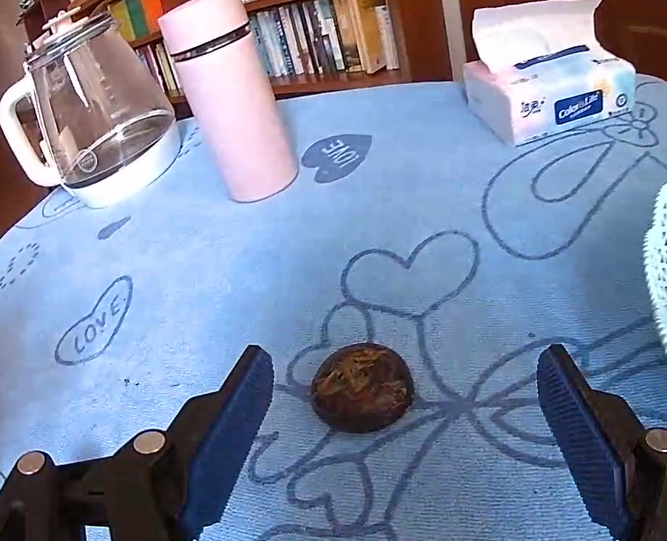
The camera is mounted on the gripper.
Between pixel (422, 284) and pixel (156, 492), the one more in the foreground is pixel (156, 492).
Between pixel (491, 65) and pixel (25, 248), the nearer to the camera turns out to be pixel (491, 65).
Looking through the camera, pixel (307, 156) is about 38.4 centimeters away.
